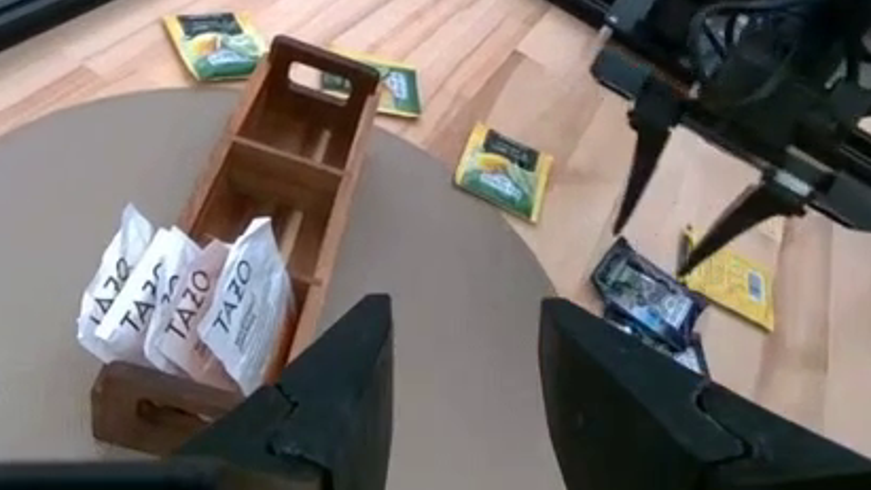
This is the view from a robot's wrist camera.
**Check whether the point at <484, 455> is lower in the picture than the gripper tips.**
Yes.

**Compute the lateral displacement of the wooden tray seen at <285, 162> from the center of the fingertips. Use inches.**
3.1 in to the left.

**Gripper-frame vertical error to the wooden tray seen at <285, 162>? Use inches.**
It's 1.9 in down.

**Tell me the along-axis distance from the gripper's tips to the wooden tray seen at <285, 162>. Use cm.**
27.0 cm or so.

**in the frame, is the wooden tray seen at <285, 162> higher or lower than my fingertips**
In the frame, the wooden tray seen at <285, 162> appears higher than the fingertips.

